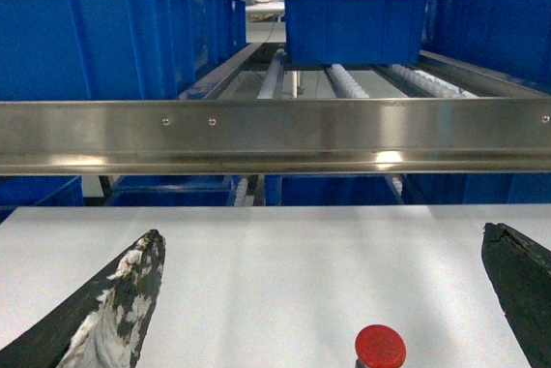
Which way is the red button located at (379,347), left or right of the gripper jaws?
Right.
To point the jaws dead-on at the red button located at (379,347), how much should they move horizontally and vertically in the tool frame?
5.6 cm to the right, 20.3 cm down.
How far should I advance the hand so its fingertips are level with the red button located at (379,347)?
10.0 cm.
